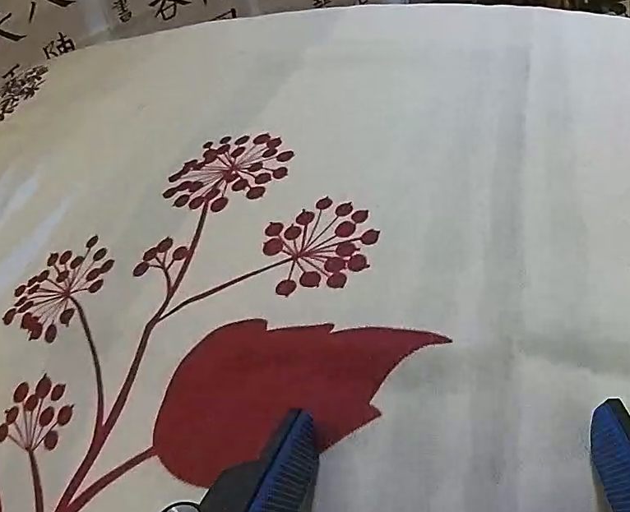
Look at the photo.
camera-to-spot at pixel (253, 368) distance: 14.3 centimetres.
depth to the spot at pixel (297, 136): 22.2 centimetres.
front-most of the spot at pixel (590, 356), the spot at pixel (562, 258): The spot at pixel (590, 356).
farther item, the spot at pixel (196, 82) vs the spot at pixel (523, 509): The spot at pixel (196, 82).
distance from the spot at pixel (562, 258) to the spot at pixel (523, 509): 8.2 centimetres.
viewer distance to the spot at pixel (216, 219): 19.3 centimetres.
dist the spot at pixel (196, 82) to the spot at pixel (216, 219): 13.7 centimetres.
